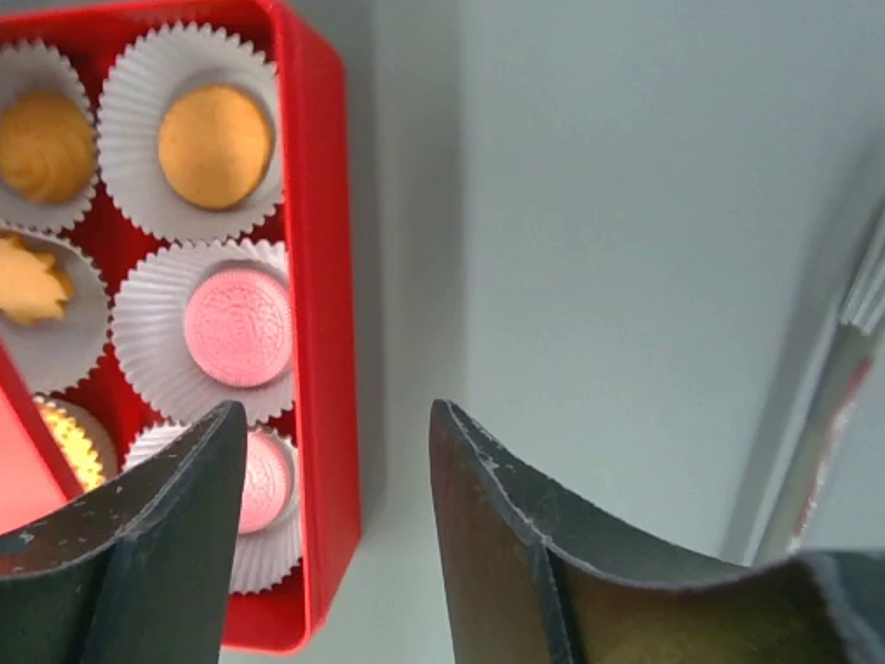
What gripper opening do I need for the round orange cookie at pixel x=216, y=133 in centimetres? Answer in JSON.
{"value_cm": 4.0}
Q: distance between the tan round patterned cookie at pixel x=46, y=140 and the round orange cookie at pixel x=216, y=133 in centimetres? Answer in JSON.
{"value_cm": 6.8}
